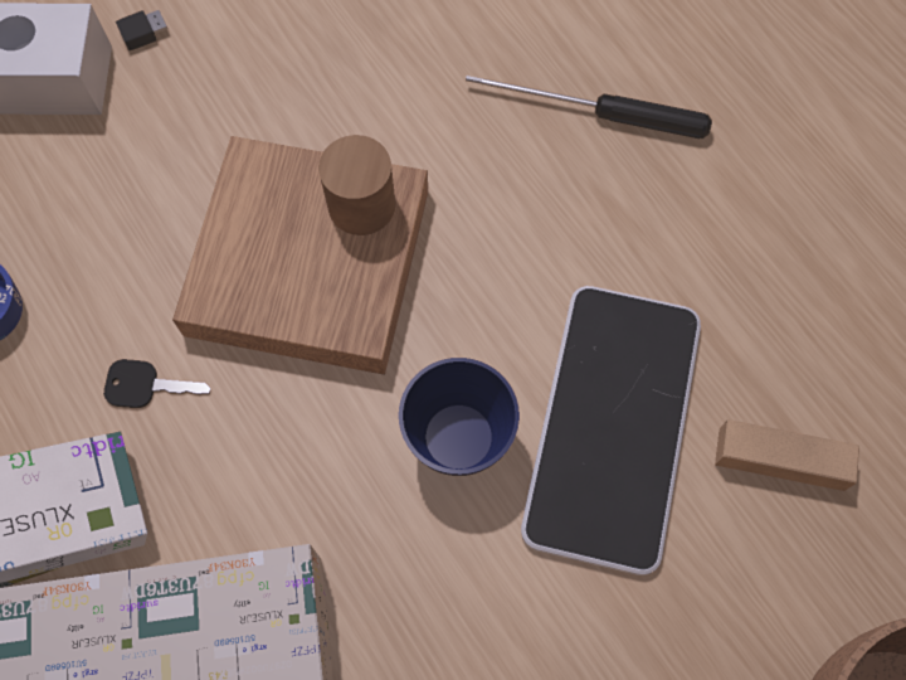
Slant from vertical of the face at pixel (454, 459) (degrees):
90 degrees
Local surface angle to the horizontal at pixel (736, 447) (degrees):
0 degrees
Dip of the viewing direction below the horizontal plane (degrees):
69 degrees
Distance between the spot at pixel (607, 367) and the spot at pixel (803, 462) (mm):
112 mm
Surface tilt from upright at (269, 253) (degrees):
90 degrees
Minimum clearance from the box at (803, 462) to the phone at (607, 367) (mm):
20 mm
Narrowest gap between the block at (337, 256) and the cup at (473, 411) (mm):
27 mm
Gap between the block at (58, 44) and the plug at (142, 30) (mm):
8 mm
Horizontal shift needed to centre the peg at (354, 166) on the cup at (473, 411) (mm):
139 mm
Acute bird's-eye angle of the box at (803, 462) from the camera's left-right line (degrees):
12 degrees
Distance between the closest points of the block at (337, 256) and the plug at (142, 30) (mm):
101 mm
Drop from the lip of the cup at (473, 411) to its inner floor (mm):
41 mm
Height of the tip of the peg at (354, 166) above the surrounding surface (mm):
42 mm
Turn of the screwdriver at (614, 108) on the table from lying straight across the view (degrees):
14 degrees
